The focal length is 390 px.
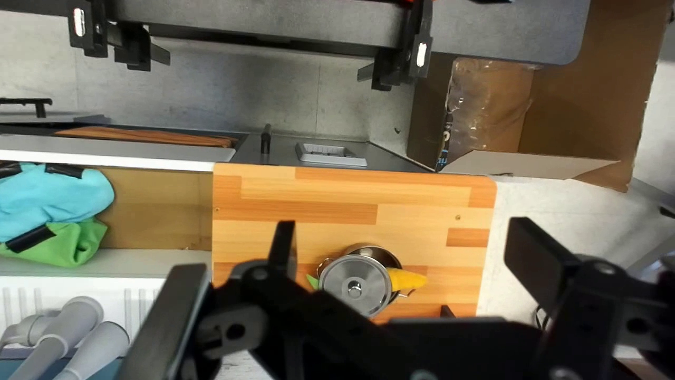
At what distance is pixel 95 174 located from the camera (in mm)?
579

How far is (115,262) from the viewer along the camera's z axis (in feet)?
1.850

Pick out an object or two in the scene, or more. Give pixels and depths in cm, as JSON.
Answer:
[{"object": "counter", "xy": [338, 190], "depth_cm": 53.5}, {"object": "lid", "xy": [343, 274], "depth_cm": 51.7}]

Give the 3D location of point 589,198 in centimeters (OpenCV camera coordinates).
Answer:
(79.0, 2.2, 121.6)

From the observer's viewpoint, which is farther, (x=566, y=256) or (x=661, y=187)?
(x=661, y=187)

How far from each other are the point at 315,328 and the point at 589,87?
40.77 inches

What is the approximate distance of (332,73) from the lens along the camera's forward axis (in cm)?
99.7

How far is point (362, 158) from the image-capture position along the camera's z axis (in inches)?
25.23

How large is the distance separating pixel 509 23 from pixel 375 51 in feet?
0.427

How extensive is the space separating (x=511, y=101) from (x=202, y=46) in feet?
2.714

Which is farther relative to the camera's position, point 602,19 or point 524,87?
point 524,87

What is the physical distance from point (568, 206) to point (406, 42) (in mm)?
1102

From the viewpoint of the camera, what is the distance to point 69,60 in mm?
942

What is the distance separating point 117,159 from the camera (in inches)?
20.18

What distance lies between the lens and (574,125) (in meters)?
0.932

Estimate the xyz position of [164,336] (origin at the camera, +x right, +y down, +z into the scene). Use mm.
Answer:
(-39, 33, 88)

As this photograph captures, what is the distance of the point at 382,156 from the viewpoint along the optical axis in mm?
770

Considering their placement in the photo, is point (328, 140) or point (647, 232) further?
point (647, 232)
